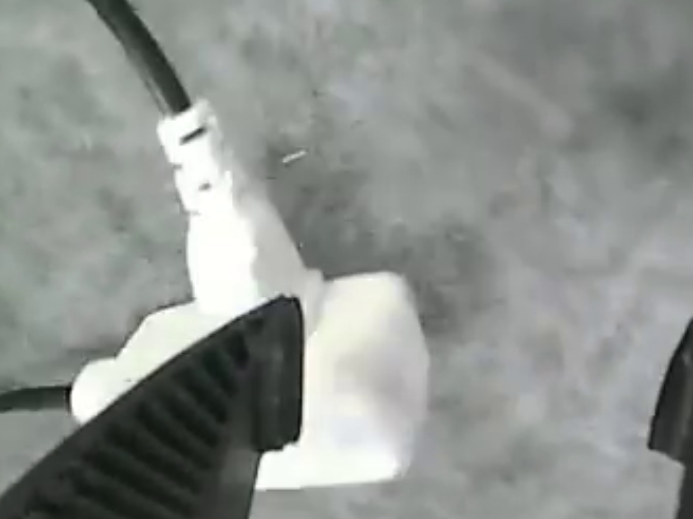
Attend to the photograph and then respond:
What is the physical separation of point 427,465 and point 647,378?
44mm

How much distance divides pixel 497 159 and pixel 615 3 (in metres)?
0.031

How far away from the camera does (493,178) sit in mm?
156

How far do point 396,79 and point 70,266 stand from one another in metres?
0.065

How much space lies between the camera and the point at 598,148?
152 millimetres

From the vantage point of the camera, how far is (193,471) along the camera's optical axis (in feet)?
0.329

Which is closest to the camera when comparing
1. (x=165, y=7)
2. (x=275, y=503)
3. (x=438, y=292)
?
(x=165, y=7)

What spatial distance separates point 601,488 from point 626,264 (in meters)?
0.049

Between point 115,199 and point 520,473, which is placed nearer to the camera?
point 115,199

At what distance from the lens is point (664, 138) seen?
151 mm

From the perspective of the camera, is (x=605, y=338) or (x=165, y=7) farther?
(x=605, y=338)

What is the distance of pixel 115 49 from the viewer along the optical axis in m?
0.148

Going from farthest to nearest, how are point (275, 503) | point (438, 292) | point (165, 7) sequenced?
point (275, 503) > point (438, 292) > point (165, 7)

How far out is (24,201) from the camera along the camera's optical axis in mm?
160

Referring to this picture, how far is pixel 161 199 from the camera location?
15.9 cm

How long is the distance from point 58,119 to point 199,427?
6.8 cm

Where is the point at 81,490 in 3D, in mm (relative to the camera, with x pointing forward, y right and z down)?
(96, -26, 22)

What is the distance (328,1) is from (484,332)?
0.213ft

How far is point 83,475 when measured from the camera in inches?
3.84

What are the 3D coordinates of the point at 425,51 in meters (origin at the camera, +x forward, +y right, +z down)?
(0.146, 0.012, -0.032)

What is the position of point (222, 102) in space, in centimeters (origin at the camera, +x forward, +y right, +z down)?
(15.1, -2.0, -2.5)

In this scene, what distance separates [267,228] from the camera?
15.7 cm
